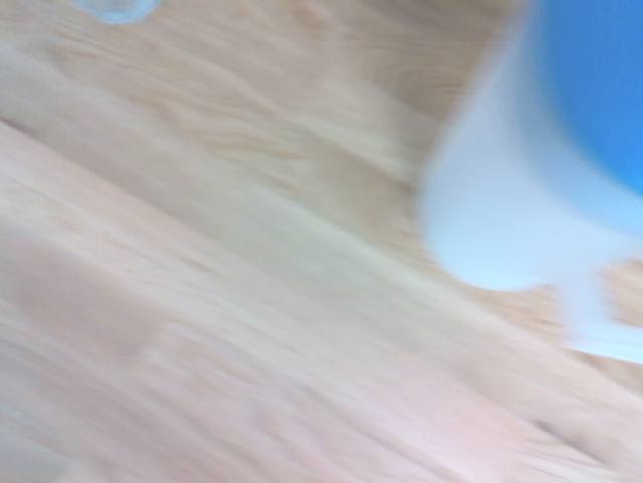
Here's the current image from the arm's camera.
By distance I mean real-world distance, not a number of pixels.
**Question:** Length of the straight line joining the point at (72, 199) and the point at (381, 59)?
**Answer:** 9.3 inches.

**Question:** Estimate the distance from the camera to the point at (268, 37).
**Answer:** 17.3 inches.

**Question:** distance from the point at (148, 168) to the point at (613, 424)?
**Answer:** 13.9 inches.

**Question:** In this photo, does the point at (148, 168) lie less than 10 inches from the point the shot was taken from? (yes/no)
**Answer:** No.

**Question:** the depth at the point at (186, 168)?
**Answer:** 16.6 inches.

